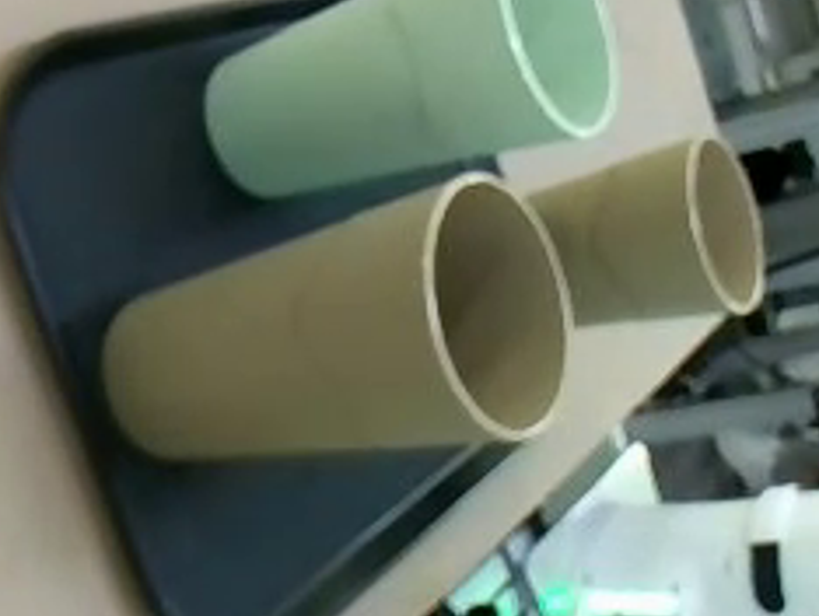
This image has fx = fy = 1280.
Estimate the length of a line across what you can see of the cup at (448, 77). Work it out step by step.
Physical size ≈ 17.0 cm
Opposite edges: (234, 178), (602, 5)
Size in pixels = √((602 - 234)² + (178 - 5)²) = 407 px
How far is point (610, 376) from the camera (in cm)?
81.9
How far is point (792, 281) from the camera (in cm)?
239.2
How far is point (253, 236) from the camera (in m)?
0.55
